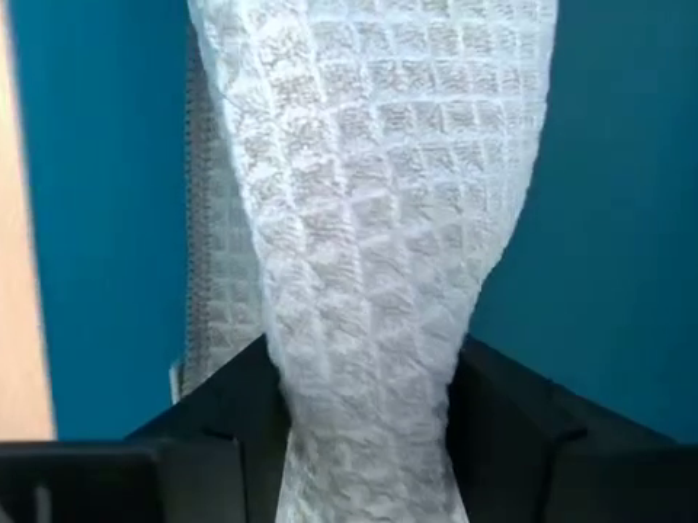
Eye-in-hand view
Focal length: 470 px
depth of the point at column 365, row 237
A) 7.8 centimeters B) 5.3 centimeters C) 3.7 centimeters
A
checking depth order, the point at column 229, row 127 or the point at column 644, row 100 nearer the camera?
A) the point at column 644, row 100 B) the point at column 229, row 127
B
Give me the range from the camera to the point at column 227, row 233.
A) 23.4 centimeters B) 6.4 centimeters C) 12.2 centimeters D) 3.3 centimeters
C
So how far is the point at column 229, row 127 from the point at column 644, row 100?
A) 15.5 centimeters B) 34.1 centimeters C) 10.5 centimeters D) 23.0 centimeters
C
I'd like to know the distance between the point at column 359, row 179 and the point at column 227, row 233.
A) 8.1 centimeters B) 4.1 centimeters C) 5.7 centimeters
C
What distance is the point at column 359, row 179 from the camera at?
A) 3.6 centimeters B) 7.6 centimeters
B
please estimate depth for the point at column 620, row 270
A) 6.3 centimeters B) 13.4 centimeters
B
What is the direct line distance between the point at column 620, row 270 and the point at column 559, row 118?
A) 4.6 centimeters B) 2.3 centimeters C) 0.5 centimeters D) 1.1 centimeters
A
